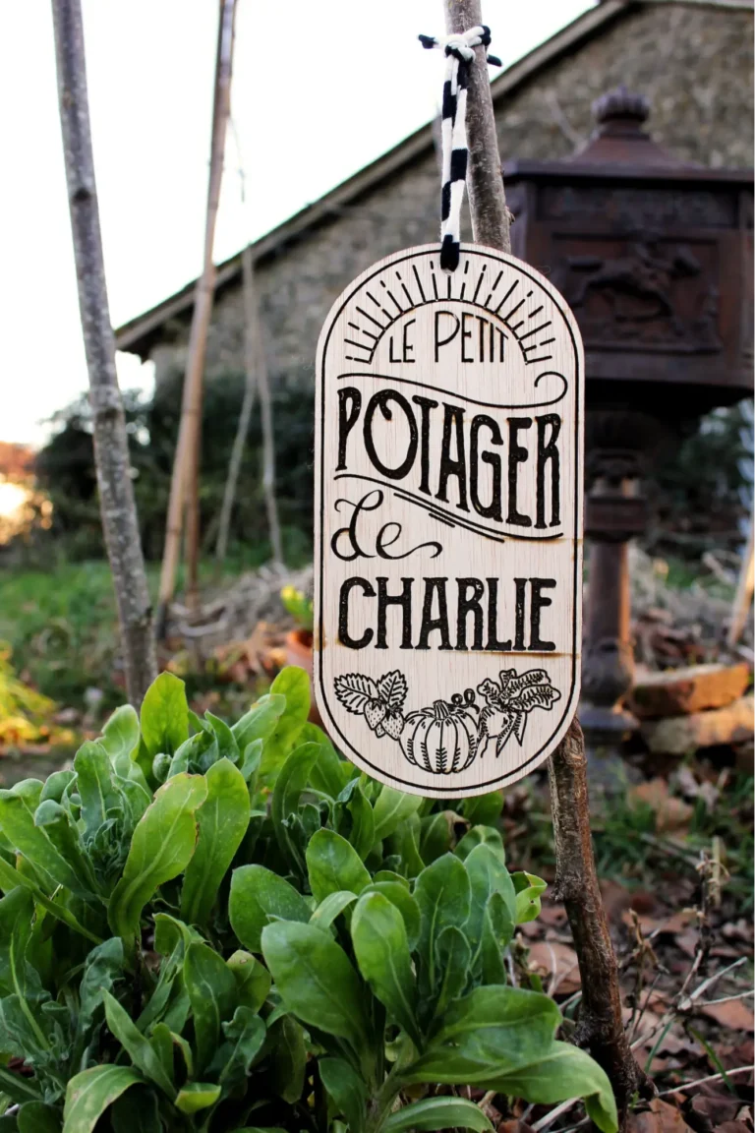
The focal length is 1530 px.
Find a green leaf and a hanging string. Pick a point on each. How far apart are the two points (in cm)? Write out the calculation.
Green leaf: pixel (157, 851), depth: about 51.7 cm
Hanging string: pixel (455, 131), depth: about 56.1 cm
Offset in the image plane: about 27.5 cm
Depth offset = 56.1 - 51.7 = 4.4 cm
Total distance = sqrt(offset in the image plane^2 + depth offset^2) = sqrt(27.5^2 + 4.4^2) = 27.8 cm
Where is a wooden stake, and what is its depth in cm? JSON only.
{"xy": [245, 419], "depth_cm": 213.0}
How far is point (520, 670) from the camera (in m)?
0.56
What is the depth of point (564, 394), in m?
0.56
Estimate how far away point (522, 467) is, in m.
0.56
